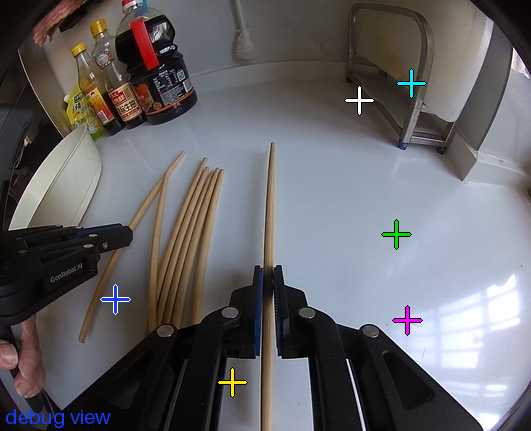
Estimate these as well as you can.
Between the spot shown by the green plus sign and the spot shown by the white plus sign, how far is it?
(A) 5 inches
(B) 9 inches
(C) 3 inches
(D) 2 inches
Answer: B
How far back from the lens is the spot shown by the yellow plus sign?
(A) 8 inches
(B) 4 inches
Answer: B
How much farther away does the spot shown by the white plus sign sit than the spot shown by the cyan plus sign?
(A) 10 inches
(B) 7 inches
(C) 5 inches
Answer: C
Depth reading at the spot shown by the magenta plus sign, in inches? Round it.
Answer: 4 inches
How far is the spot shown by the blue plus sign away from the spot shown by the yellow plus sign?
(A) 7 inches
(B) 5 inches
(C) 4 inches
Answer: B
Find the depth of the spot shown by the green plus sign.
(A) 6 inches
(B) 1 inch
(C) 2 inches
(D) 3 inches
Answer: A
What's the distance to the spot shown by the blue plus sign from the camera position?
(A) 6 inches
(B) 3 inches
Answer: A
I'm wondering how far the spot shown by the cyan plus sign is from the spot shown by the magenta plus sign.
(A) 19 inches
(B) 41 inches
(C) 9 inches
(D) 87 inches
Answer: C
